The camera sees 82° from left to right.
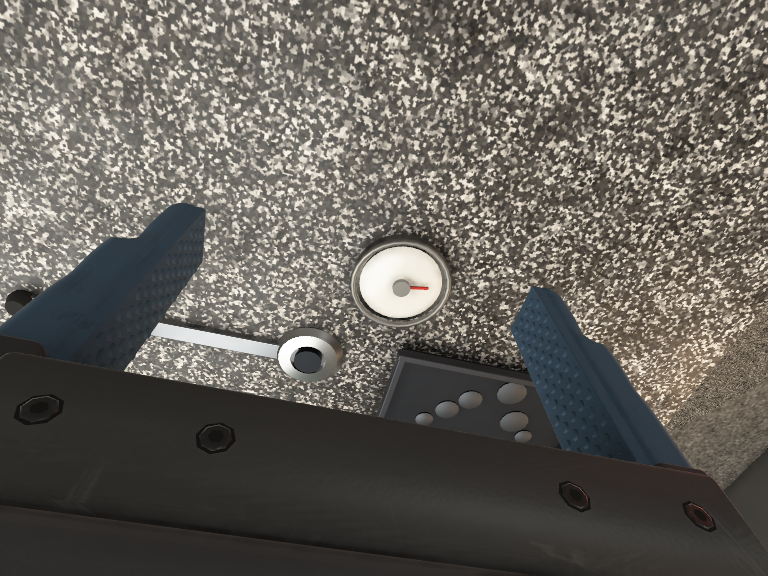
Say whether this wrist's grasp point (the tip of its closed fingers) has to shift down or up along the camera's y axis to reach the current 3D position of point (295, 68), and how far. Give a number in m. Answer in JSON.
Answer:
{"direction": "up", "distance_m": 0.156}

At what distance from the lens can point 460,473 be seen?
0.203ft

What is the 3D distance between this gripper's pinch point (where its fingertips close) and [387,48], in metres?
0.238

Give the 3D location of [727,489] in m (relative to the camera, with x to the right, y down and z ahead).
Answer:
(1.434, 0.841, 1.856)

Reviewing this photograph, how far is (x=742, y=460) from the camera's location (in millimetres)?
1774

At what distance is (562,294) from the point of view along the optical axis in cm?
43.1

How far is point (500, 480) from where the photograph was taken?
6.3cm

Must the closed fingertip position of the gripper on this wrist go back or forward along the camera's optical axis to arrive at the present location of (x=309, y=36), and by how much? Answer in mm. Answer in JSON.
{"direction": "forward", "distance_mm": 164}

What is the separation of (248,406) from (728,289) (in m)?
0.512

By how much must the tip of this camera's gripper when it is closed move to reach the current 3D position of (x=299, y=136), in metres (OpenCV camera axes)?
(-0.062, -0.115, 0.198)

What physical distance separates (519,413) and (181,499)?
0.491m

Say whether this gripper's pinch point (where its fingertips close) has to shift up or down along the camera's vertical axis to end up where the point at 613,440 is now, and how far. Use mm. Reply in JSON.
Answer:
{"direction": "down", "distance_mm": 40}

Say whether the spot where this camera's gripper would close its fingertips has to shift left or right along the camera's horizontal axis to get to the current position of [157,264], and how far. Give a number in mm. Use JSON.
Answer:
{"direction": "left", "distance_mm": 51}

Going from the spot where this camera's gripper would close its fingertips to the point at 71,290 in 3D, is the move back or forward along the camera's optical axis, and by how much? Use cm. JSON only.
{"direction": "back", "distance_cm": 6.2}

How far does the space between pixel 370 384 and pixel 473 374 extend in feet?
0.370

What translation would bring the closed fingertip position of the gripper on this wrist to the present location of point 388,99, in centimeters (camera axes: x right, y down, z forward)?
(0.8, -13.9, 18.6)

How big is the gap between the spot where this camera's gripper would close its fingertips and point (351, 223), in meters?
0.244

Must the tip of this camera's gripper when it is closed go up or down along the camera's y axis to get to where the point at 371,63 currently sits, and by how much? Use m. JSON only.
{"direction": "up", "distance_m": 0.159}

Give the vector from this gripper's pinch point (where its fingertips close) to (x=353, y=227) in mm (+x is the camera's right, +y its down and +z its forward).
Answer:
(-22, -48, 239)

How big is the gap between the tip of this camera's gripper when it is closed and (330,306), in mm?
286
